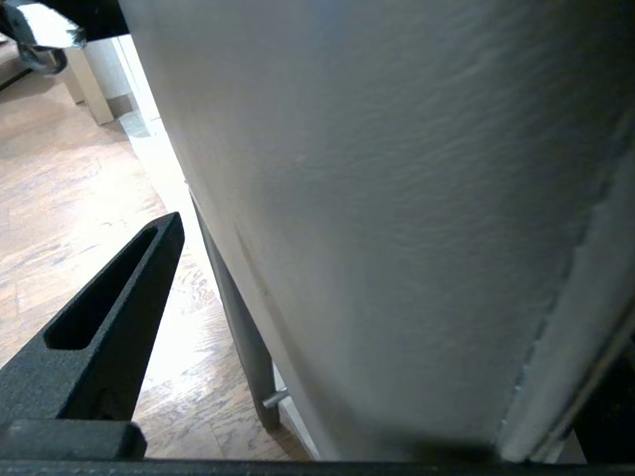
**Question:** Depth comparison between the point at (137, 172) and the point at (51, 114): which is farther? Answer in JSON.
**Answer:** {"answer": "point at (51, 114)"}

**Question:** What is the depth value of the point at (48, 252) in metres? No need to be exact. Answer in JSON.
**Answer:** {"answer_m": 1.1}

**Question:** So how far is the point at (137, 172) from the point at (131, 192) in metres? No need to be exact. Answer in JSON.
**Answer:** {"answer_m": 0.1}

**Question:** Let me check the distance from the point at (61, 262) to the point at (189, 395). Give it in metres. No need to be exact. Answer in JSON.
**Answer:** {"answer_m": 0.6}

